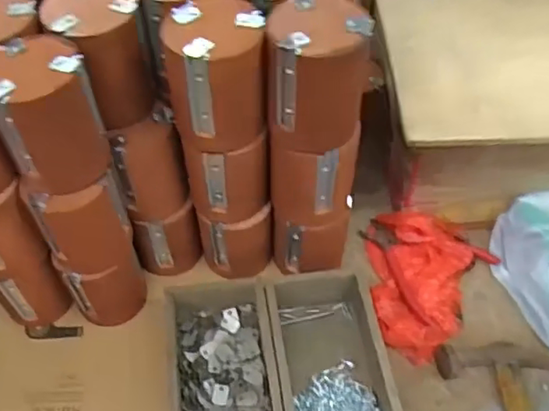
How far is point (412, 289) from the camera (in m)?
0.624
